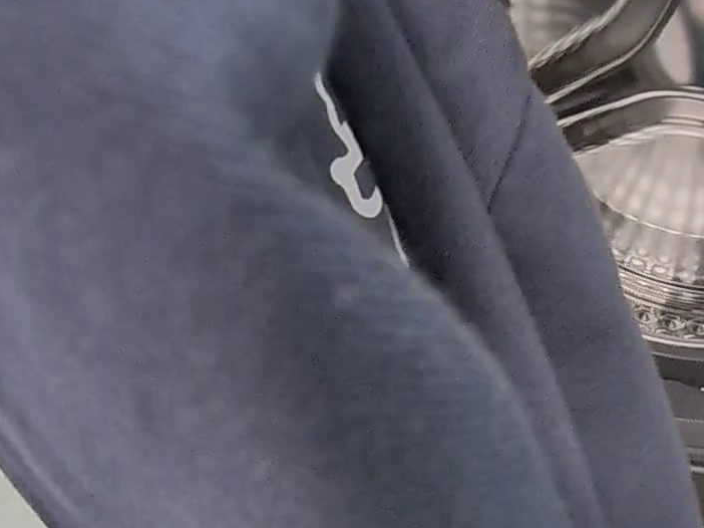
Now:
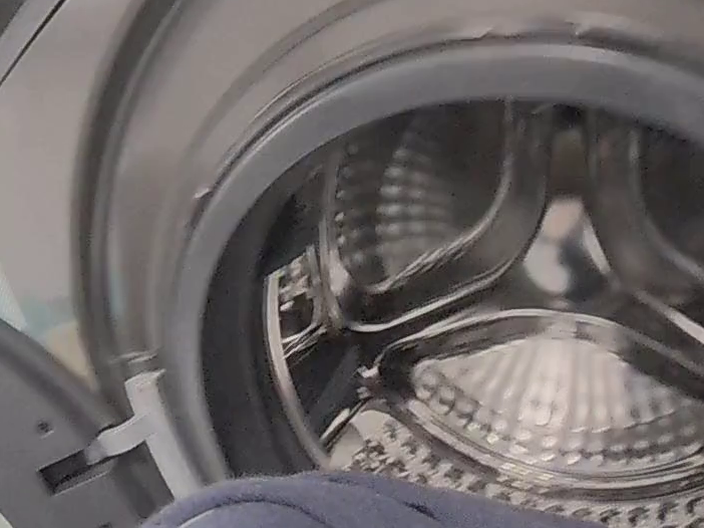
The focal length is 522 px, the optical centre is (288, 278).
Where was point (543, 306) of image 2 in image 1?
[674, 89]
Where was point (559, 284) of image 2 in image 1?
[690, 76]
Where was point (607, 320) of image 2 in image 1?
out of view
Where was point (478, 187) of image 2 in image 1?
out of view
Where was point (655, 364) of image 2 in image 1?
out of view
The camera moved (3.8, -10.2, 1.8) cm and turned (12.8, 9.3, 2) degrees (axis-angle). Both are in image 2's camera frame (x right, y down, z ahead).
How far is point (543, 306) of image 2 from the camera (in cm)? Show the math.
Same point in image 1: (674, 89)
Lens distortion: too large to triangulate
Depth ≈ 43.1 cm
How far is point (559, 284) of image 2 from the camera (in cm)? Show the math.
Same point in image 1: (690, 76)
Lens distortion: too large to triangulate
Depth ≈ 41.3 cm
